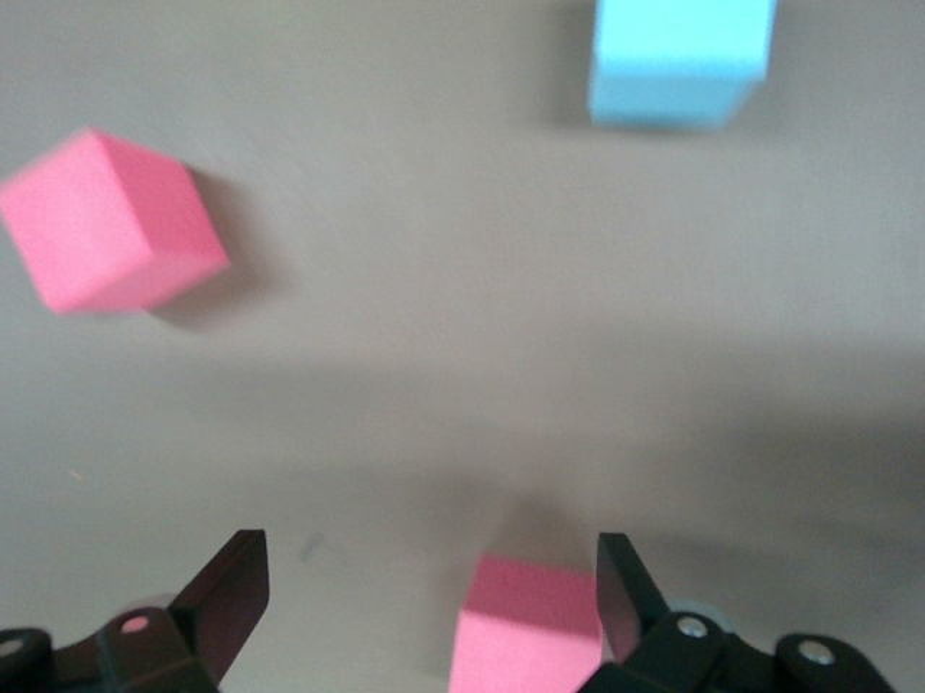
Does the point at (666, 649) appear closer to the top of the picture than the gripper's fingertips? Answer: No
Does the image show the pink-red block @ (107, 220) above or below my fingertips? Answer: Above
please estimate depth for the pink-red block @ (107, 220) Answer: Roughly 24.4 centimeters
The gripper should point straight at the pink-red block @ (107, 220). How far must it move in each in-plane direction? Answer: 14.8 centimeters left and 11.3 centimeters up
